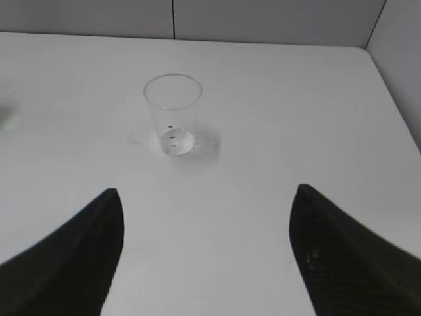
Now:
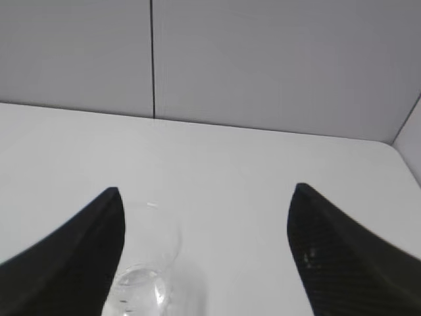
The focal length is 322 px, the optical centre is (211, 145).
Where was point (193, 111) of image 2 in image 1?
[204, 33]
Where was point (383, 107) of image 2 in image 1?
[357, 17]
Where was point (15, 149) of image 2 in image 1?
[76, 64]
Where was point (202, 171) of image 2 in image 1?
[214, 73]
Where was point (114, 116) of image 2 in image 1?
[144, 39]
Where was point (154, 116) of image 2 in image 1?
[174, 38]
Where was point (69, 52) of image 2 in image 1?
out of view
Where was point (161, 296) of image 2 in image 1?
[191, 140]
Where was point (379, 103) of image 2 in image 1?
[354, 13]
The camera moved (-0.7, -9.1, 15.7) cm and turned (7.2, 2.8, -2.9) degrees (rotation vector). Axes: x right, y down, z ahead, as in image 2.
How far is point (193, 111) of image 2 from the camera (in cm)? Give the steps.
In image 1: (204, 33)
Lens distortion: small
With the camera's turn undone = (204, 33) rotated by (-7.2, -2.8, 2.9) degrees = (193, 76)
Parallax in y = 76 − 111 = -35 px
Pixels from centre = 76 − 145 = -69 px
Depth = (focal length × move down − pixels from centre × move ahead) / parallax = (322 × (-9.1) − (-69) × 15.7) / (-35) = (-2930.2 − (-1083.3)) / (-35) = -1846.9 / (-35) = 52.8 cm
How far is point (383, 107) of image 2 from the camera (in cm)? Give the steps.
In image 1: (357, 17)
Lens distortion: small
With the camera's turn undone = (357, 17) rotated by (-7.2, -2.8, 2.9) degrees = (338, 71)
Parallax in x = 338 − 383 = -45 px
Pixels from centre = 338 − 211 = 127 px
Depth = (focal length × move right − pixels from centre × move ahead) / parallax = (322 × (-0.7) − 127 × 15.7) / (-45) = (-225.4 − 1993.9) / (-45) = -2219.3 / (-45) = 49.3 cm
